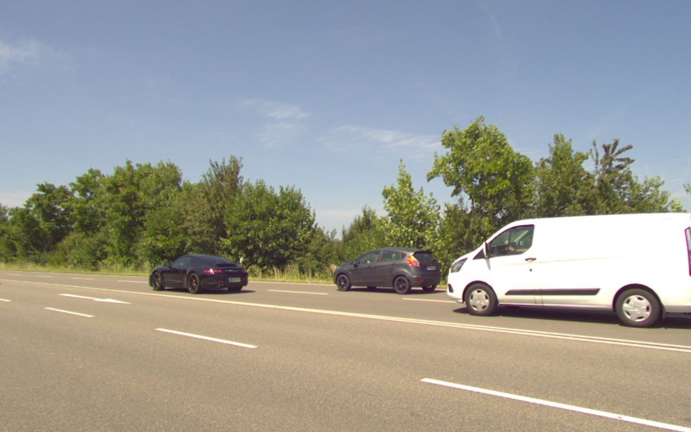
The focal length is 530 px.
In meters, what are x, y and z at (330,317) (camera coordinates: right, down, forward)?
(-0.31, 2.13, 11.41)

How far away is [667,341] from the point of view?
803 cm

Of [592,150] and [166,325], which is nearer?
[166,325]

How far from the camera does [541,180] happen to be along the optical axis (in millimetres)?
23384

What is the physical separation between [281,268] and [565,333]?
80.8ft

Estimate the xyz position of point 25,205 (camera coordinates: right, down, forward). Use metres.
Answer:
(-36.39, -1.08, 61.26)

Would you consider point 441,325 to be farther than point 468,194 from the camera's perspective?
No

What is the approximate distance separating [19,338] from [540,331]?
29.7ft

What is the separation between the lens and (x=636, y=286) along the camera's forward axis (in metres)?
9.03

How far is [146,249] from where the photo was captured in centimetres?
3916

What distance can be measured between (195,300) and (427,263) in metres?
7.15

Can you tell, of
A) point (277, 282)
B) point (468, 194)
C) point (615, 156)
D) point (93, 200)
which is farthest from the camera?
point (93, 200)

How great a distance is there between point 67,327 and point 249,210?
22.4 m

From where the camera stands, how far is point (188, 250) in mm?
37583

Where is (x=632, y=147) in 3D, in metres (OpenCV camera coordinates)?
(11.14, -2.58, 20.53)

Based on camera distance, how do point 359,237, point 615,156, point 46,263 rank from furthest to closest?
point 46,263
point 359,237
point 615,156

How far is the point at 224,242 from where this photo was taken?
117 ft

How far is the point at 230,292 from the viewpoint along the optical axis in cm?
1604

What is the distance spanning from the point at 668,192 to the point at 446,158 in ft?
28.0

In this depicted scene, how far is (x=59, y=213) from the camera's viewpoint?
60.2 meters

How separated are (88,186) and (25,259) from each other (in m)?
16.2

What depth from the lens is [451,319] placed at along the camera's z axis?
35.4ft

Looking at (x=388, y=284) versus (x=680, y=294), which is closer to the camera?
(x=680, y=294)
